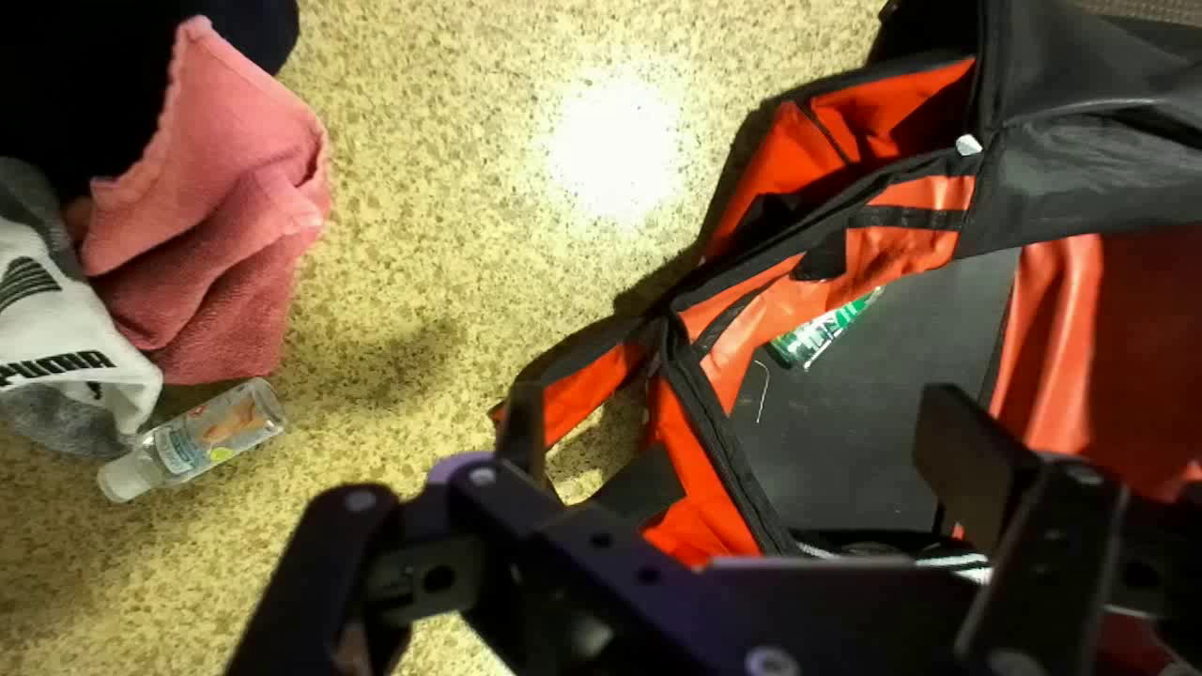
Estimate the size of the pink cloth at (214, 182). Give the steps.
Real span ≈ 16.8 cm
Endpoints: (155, 362), (254, 63)
Span in pixels = √((254 − 155)² + (362 − 63)²) = 315 px
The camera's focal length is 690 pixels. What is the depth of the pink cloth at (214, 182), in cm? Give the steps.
Depth = focal length × real span / span in pixels = 690 × 16.8 / 315 = 36.8 cm
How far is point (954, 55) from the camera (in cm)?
39.0
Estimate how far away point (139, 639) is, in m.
0.426
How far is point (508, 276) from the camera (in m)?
0.437
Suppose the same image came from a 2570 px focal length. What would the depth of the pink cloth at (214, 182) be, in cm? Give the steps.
Depth = focal length × real span / span in pixels = 2570 × 16.8 / 315 = 137.1 cm
